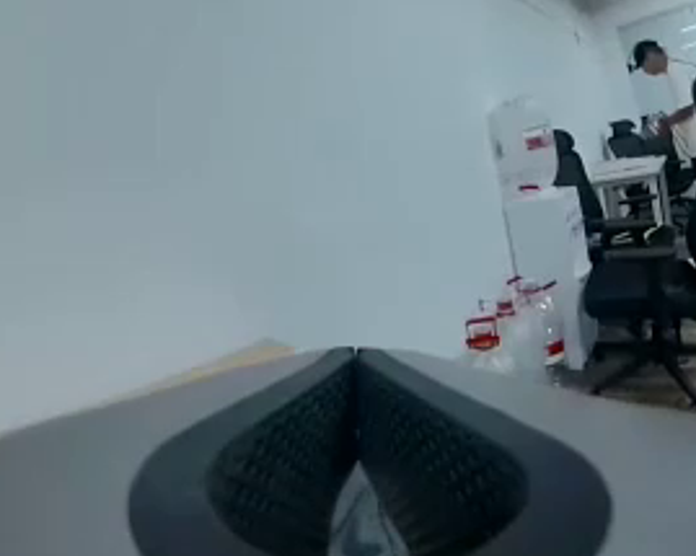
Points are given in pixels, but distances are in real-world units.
> What's the straight distance from the spot at pixel (58, 404) over to the spot at pixel (412, 309)?
1.1 metres
> Give me the depth of the spot at pixel (498, 293).
1.9 metres
> Tell me the distance between the camera and the spot at pixel (663, 21).
3.4 metres
> Am I right that the spot at pixel (58, 404) is closer to the camera than the spot at pixel (291, 184), or not?
Yep
> how far apart the spot at pixel (65, 402) and the spot at pixel (479, 16)
2.5 metres
> From where this photo was taken, how far away is the spot at pixel (65, 402)?
0.8 metres
